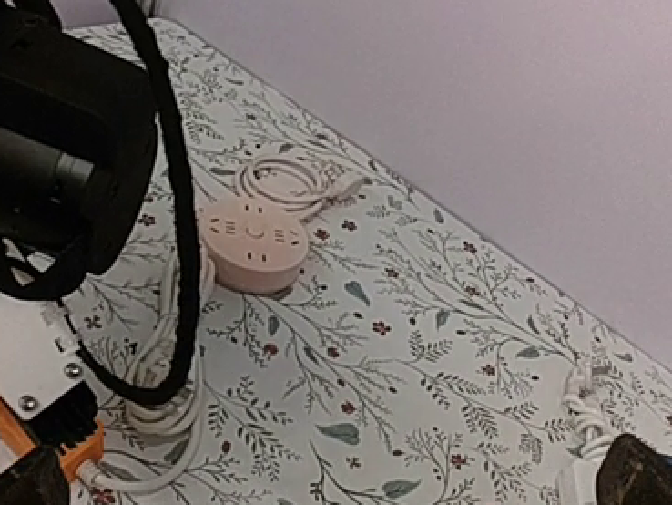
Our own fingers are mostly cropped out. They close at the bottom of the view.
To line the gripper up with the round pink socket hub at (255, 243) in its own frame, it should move 5.9 cm left and 20.1 cm down.
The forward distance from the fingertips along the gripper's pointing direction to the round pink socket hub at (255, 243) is 39.8 cm.
